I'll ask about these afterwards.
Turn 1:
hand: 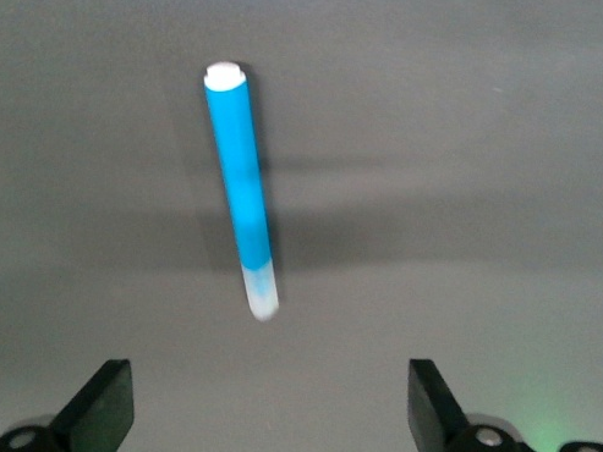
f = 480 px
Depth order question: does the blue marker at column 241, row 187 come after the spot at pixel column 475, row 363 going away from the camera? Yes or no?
no
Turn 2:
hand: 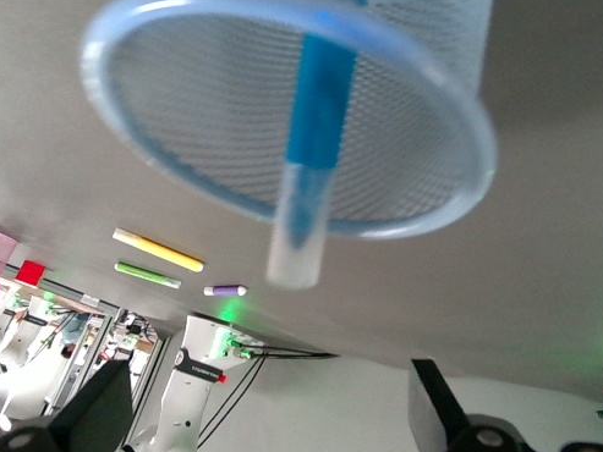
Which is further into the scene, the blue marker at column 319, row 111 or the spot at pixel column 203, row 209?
spot at pixel column 203, row 209
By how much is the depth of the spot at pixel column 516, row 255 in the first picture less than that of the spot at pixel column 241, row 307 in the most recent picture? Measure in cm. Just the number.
70.6
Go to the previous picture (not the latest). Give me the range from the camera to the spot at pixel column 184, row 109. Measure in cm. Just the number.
19.0
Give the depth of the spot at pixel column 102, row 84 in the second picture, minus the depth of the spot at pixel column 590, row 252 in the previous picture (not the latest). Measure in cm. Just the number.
-13.4
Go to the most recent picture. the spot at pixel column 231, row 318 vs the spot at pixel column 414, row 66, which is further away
spot at pixel column 231, row 318
